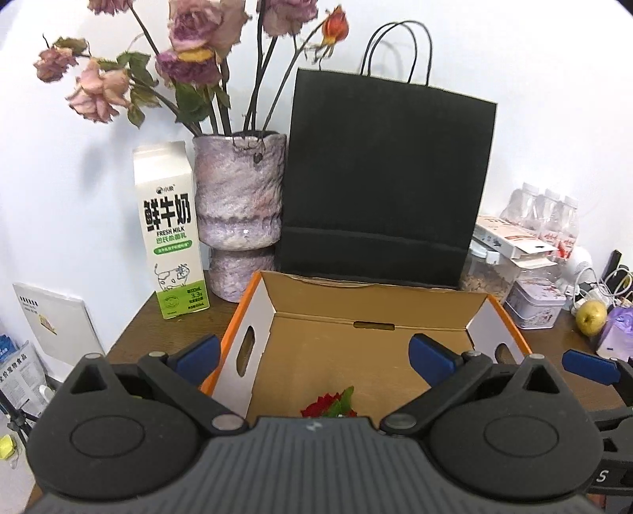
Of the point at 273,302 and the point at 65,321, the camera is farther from the point at 65,321.
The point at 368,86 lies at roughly 29.6 cm from the camera.
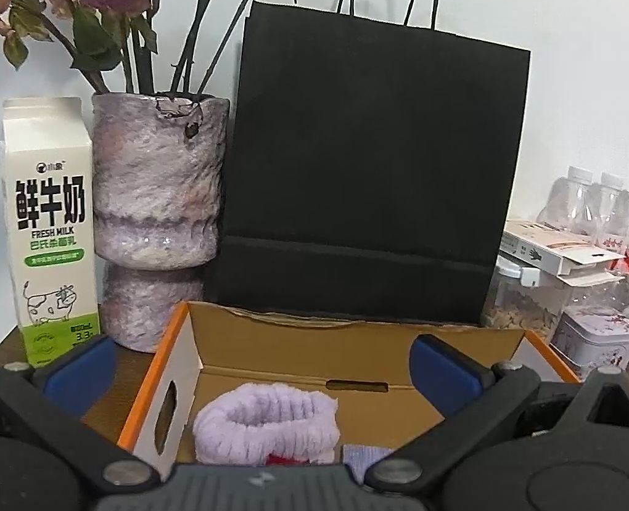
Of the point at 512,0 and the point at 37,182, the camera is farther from the point at 512,0.
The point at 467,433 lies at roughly 7.4 cm from the camera.
